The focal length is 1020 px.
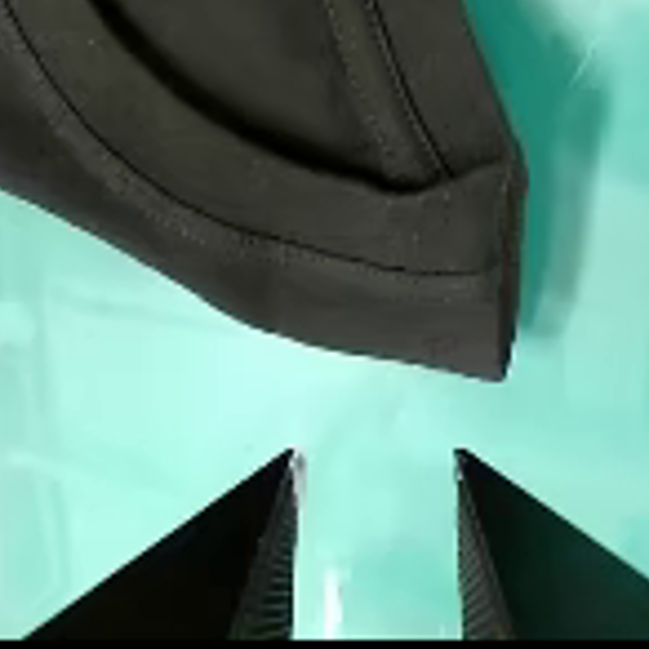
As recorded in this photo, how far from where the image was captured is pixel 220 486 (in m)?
0.29

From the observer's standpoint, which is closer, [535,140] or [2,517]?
[535,140]

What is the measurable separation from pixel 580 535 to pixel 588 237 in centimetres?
10.8

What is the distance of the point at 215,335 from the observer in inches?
10.65

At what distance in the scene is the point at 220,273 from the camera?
21.8 centimetres

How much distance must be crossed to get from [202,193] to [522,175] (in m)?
0.07

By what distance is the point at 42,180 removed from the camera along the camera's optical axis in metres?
0.22

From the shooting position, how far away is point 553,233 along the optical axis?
226 mm

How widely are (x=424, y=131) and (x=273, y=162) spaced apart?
0.03m

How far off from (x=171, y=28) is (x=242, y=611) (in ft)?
0.42

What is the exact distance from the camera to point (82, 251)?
273 millimetres

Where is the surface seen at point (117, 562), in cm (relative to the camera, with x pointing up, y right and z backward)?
(-7.5, -6.5, -32.2)

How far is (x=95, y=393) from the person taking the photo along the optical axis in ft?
0.96

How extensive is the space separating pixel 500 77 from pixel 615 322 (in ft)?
0.20

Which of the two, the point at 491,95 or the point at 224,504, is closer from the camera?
the point at 224,504

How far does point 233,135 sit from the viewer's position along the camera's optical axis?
0.21 metres

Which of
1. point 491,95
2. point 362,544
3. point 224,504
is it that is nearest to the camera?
point 224,504

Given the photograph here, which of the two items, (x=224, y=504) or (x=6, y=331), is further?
(x=6, y=331)

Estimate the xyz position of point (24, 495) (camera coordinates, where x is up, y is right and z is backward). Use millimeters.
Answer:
(-54, -95, -323)

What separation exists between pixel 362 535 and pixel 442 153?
126 mm

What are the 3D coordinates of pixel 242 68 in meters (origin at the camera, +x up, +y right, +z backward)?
(0.052, -0.017, -0.206)

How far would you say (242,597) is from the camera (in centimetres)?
12.3

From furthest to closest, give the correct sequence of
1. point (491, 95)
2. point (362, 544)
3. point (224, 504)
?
point (362, 544)
point (491, 95)
point (224, 504)
